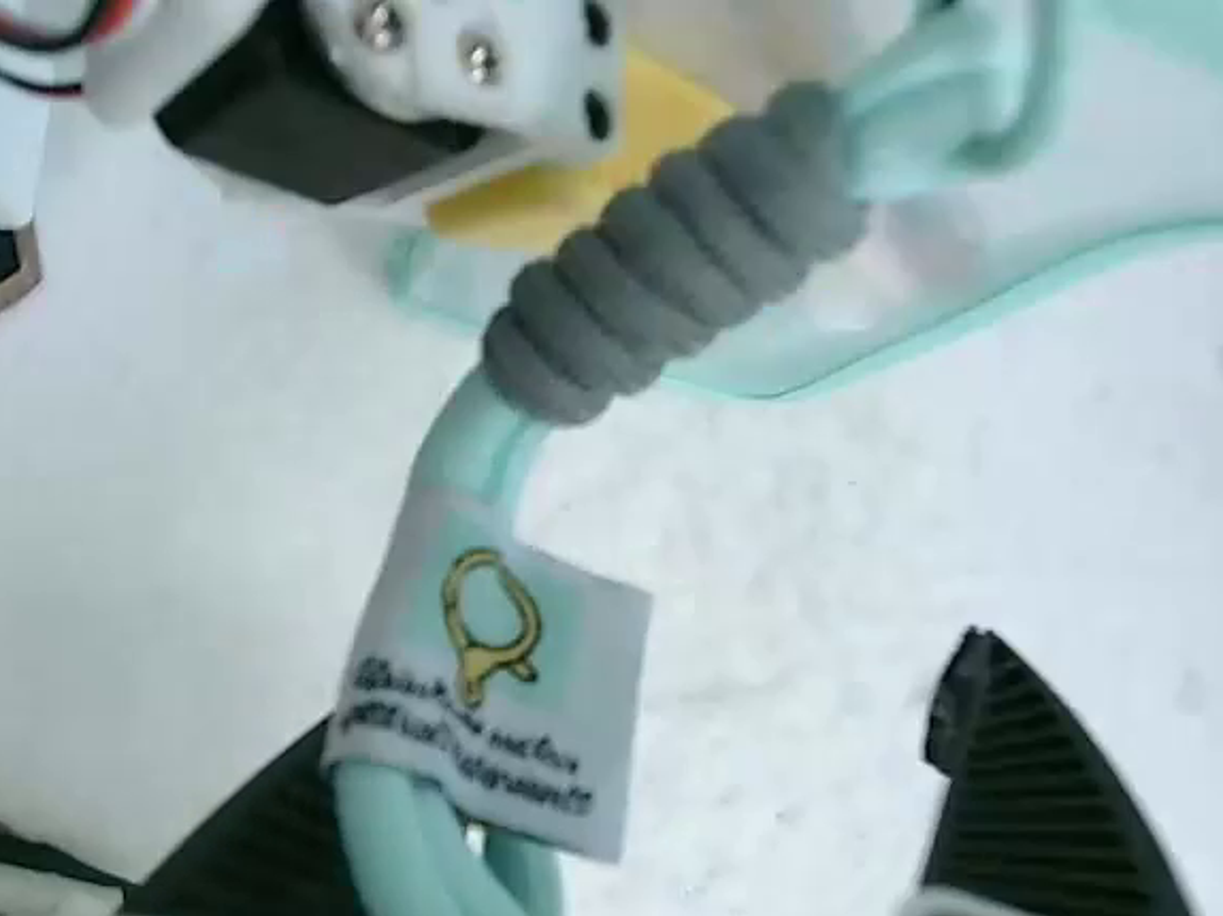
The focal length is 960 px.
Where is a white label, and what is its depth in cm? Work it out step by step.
Location: (488, 682)
Edge pixels: (466, 811), (551, 557)
Size in pixels = √((551 − 466)² + (811 − 557)²) = 268 px
Physical size ≈ 2.9 cm
Depth = focal length × physical size / size in pixels = 960 × 2.9 / 268 = 10.4 cm
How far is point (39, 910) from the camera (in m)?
0.24
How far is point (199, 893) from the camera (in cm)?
8.5
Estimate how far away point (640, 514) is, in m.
0.30
